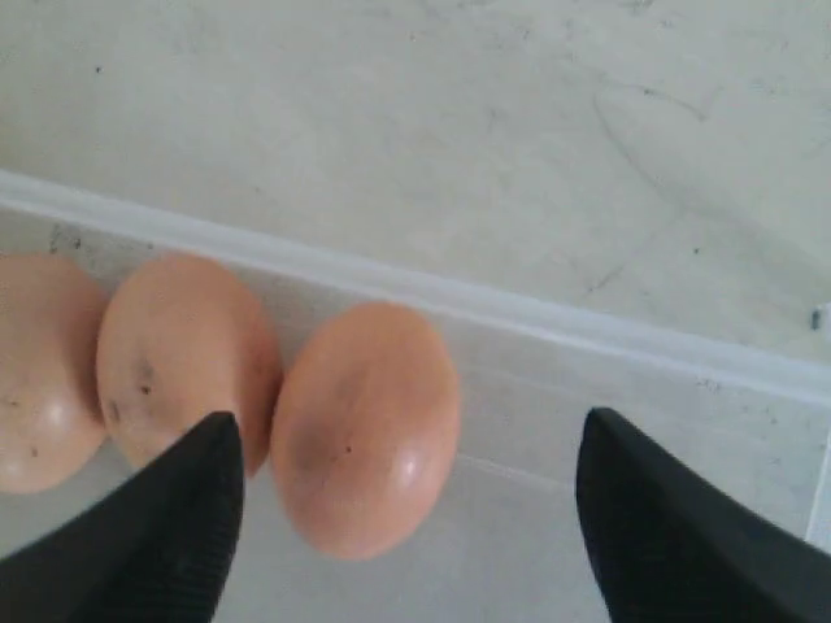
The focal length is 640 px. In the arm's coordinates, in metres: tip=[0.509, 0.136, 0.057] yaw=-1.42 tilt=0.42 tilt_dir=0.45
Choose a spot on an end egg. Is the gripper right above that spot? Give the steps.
End egg: pixel (366, 430)
Going straight down, the gripper lands at: (414, 446)
Error right in the picture: about -0.010 m
Error up in the picture: about 0.002 m
Picture right, in the arm's axes = (cos(yaw), sin(yaw)) = (cos(-1.42), sin(-1.42)) = (0.150, -0.989)
Picture up, in the arm's axes = (-sin(yaw), cos(yaw)) = (0.989, 0.150)
Move = error right * picture right + error up * picture up = -0.010 * (0.150, -0.989) + 0.002 * (0.989, 0.150) = (0.000, 0.010) m
Target = tip + move = (0.509, 0.136) + (0.000, 0.010) = (0.509, 0.146) m
Distance to move = sqrt(0.000^2 + 0.010^2) = 0.010 m
Lined up (within 0.02 m)? 0.010 < 0.02, so yes
